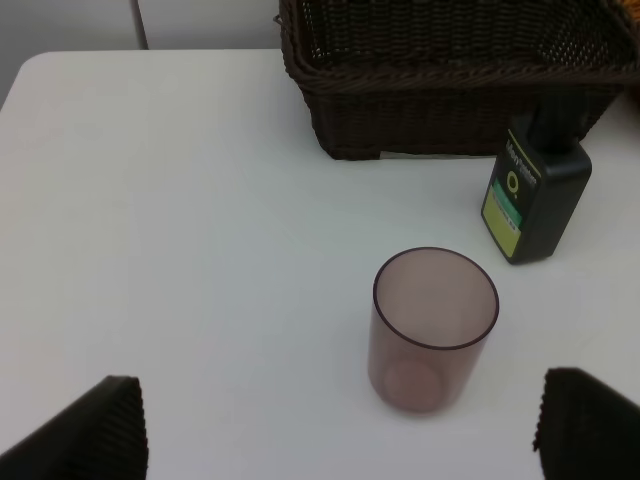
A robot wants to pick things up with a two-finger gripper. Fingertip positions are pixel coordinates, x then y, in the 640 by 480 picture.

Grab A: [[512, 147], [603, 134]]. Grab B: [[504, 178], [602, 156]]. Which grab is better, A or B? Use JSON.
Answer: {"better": "A", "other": "slips"}

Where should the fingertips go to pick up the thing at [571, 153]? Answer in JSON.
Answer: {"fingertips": [[511, 107], [596, 165]]}

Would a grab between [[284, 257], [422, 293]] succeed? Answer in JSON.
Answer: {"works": false, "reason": "slips"}

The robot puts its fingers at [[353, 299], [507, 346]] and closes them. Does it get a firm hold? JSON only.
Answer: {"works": true}

